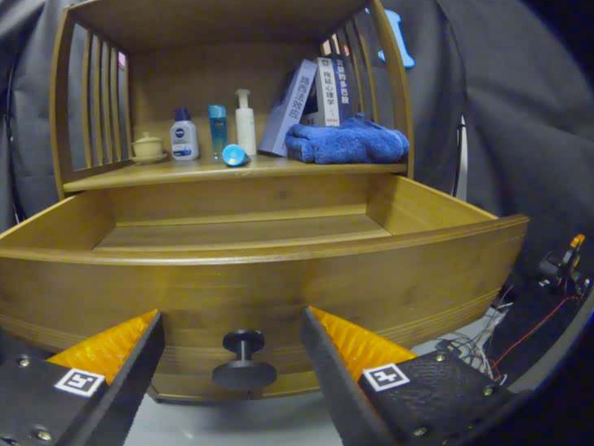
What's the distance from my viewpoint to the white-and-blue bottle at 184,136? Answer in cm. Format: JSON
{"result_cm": 53.2}
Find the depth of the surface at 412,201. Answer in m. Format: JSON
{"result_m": 0.366}
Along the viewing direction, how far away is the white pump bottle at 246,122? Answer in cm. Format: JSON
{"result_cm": 57.9}
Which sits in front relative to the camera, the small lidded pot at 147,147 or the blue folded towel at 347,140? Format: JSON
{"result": "blue folded towel"}
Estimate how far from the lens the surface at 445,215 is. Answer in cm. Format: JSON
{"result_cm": 29.2}
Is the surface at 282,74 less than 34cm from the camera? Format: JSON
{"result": false}
